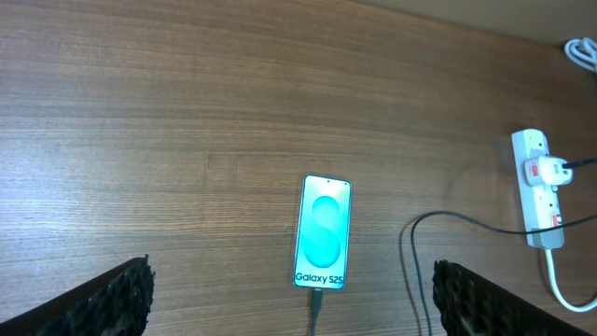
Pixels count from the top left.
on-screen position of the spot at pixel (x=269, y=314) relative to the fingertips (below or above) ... below
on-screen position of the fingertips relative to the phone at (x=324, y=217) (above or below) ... below
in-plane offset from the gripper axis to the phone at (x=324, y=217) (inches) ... 1.3 right, 6.6 down
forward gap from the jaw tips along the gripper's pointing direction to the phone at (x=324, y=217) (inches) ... 10.5
